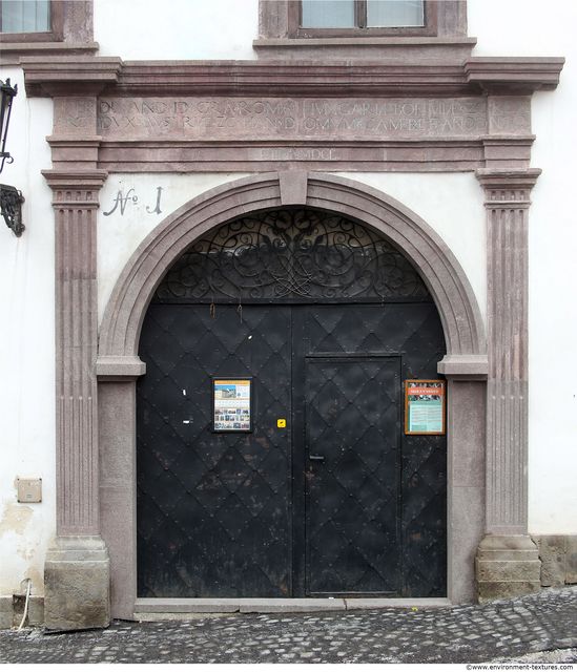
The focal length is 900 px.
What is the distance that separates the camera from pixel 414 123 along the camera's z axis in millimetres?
6992

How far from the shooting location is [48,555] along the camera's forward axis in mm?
6840

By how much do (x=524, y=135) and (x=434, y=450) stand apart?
2567 mm

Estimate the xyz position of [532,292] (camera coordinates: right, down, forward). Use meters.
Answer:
(1.89, -0.34, 6.96)

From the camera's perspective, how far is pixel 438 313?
716 cm

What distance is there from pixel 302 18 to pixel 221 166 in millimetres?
1349

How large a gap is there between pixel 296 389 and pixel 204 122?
2.23 meters

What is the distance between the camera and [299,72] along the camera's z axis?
22.6 ft

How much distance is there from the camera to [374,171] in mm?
6992

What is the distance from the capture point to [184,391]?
285 inches

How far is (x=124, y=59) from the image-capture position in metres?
6.93

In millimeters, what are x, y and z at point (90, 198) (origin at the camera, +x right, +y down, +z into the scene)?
(-1524, -1058, 6922)

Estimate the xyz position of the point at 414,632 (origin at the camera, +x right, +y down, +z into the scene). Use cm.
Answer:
(90, 213, 642)

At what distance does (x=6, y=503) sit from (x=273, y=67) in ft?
13.0

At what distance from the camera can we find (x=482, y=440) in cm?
700

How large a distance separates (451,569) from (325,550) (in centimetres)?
101

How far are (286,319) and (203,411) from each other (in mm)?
998

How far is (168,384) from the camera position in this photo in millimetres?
7230
